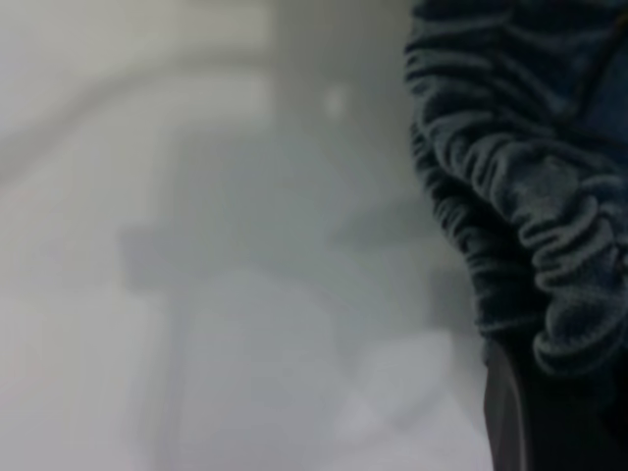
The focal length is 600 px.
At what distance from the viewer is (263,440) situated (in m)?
0.206

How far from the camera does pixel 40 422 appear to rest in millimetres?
197

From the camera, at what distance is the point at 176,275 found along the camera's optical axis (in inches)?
7.51

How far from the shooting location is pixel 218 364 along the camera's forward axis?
19.7 cm

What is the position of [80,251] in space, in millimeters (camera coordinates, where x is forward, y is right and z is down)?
(186, -74, 3)

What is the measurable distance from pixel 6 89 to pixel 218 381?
10.8 cm

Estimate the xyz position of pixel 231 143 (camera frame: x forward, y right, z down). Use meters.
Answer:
(0.181, -0.027, -0.030)

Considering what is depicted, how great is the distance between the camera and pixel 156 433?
0.202 metres

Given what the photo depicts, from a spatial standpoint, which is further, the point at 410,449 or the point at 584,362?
the point at 410,449

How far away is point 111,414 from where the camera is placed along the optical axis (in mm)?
199

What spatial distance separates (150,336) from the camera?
7.66 inches

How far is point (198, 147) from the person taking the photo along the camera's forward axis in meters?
0.181

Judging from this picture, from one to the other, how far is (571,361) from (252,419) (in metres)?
0.123

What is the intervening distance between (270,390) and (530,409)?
0.118 meters

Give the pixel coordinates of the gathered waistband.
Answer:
(529, 195)

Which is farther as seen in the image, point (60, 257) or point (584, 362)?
point (60, 257)

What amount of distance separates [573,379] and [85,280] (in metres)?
0.144
